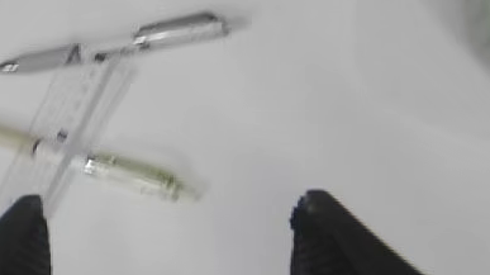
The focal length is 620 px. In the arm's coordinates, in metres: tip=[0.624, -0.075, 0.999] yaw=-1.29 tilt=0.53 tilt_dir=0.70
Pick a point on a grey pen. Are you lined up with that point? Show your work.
Grey pen: at (203, 27)
Where the gripper would land: (254, 149)
Offset right in the image ≈ -0.027 m
Offset up in the image ≈ 0.067 m
Image right, in the arm's axes = (cos(yaw), sin(yaw)) = (cos(-1.29), sin(-1.29)) = (0.277, -0.961)
Image up, in the arm's axes = (-sin(yaw), cos(yaw)) = (0.961, 0.277)
Move = offset right × image right + offset up × image up = -0.027 × (0.277, -0.961) + 0.067 × (0.961, 0.277) = (0.057, 0.045) m
Goal = tip + move = (0.624, -0.075) + (0.057, 0.045) = (0.681, -0.030) m
Length of the move = √(0.057² + 0.045²) = 0.073 m
Lined up (within 0.02 m)? 0.073 ≥ 0.02, so no
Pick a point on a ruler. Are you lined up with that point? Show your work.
Ruler: at (82, 96)
Where the gripper would land: (254, 149)
Offset right in the image ≈ -0.099 m
Offset up in the image ≈ 0.030 m
Image right, in the arm's axes = (cos(yaw), sin(yaw)) = (cos(-1.29), sin(-1.29)) = (0.277, -0.961)
Image up, in the arm's axes = (-sin(yaw), cos(yaw)) = (0.961, 0.277)
Move = offset right × image right + offset up × image up = -0.099 × (0.277, -0.961) + 0.030 × (0.961, 0.277) = (0.001, 0.103) m
Goal = tip + move = (0.624, -0.075) + (0.001, 0.103) = (0.625, 0.028) m
Length of the move = √(0.001² + 0.103²) = 0.103 m
Lined up (within 0.02 m)? 0.103 ≥ 0.02, so no
